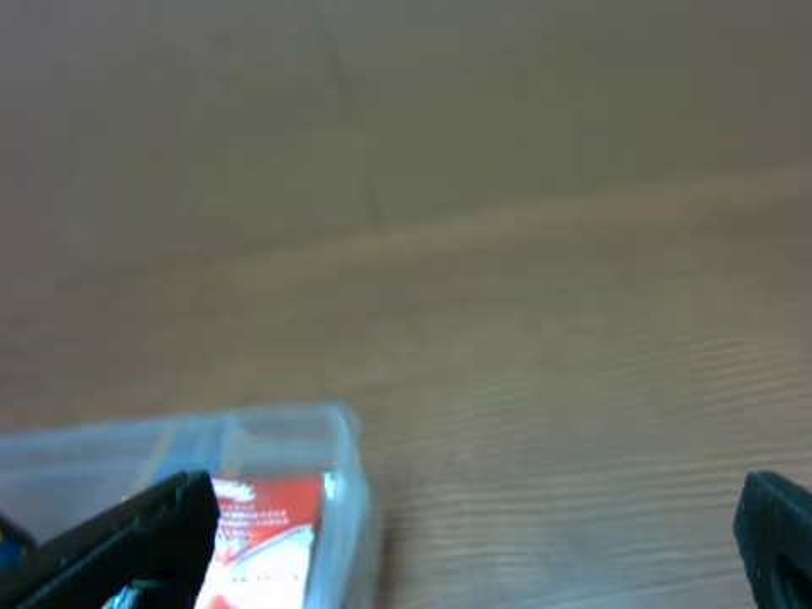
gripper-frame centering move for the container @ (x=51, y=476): 29.3 cm left, then 19.7 cm down
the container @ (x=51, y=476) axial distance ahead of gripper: 22.1 cm
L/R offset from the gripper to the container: 29.3 cm left
